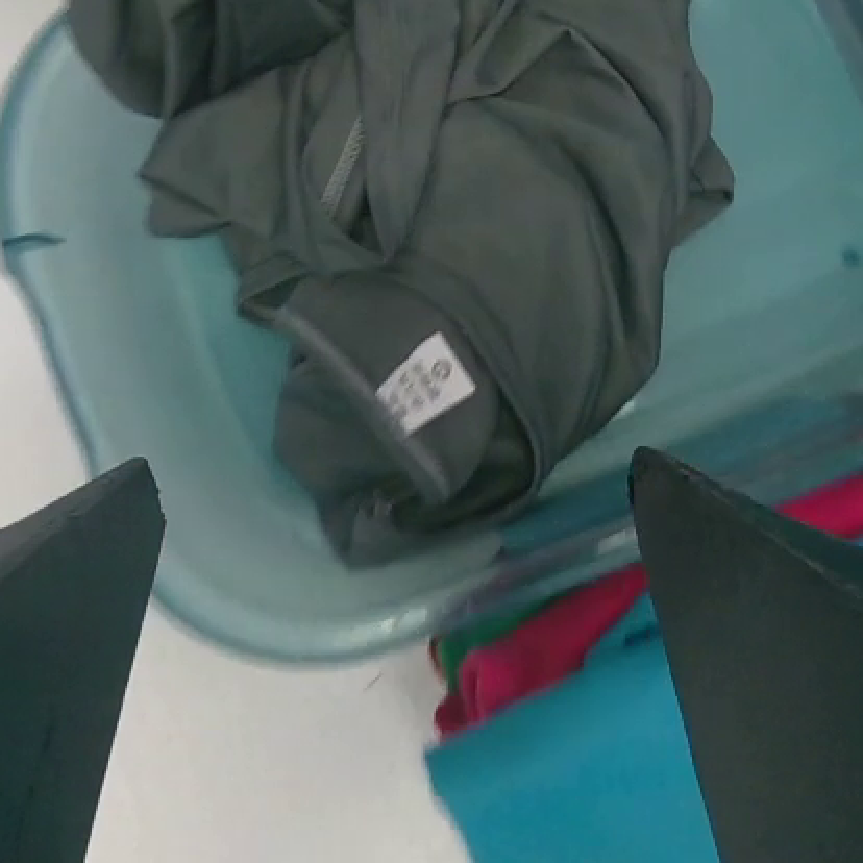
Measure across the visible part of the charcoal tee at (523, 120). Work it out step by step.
Real span ≈ 19.6 cm
Opposite edges: (226, 243), (693, 51)
Apparent span = √((693 - 226)² + (243 - 51)²) = 505 px
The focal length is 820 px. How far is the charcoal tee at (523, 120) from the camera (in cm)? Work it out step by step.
Distance from the camera = focal length · real span / apparent span = 820 · 19.6 / 505 = 31.8 cm
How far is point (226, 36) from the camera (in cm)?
27.6
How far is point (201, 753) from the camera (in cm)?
34.5
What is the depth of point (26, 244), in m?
0.289
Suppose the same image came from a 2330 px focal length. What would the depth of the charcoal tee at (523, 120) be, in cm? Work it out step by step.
Distance from the camera = focal length · real span / apparent span = 2330 · 19.6 / 505 = 90.4 cm
